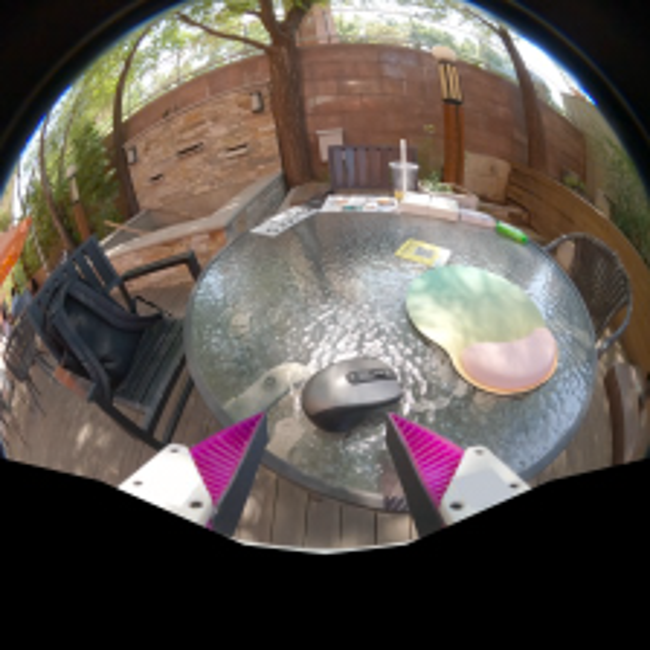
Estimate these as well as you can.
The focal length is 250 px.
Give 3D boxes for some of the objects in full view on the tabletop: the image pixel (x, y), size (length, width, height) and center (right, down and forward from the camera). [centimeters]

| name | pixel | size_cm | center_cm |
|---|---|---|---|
| black computer mouse | [343, 393] | [8.5, 5.2, 3.2] | [2.4, 6.3, 22.3] |

